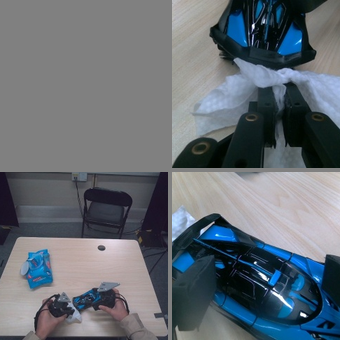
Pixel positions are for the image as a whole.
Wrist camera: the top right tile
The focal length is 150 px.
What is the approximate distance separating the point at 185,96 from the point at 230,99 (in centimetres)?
3.9

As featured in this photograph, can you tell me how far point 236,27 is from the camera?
104 mm

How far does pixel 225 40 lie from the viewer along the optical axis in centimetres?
9.3

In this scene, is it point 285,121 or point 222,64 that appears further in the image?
point 222,64

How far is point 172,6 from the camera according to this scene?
137mm

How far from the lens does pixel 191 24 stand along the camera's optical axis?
0.437 feet

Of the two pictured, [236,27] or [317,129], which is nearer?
[317,129]

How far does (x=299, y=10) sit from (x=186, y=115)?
111 mm

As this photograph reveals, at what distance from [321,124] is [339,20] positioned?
0.149 metres

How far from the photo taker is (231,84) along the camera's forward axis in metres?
0.091

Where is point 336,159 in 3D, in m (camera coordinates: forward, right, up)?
(0.046, 0.025, -0.023)

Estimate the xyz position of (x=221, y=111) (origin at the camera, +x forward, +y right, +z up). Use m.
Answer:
(0.091, -0.020, -0.016)

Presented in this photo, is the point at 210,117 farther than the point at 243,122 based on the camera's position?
Yes

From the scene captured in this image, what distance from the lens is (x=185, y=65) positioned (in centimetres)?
11.8

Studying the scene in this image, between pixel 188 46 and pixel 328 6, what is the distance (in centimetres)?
15.5

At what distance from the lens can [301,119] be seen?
0.072 metres

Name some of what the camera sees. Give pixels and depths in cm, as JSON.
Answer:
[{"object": "bunched white wipe", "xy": [267, 79], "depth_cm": 8.6}]

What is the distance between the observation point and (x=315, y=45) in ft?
0.475
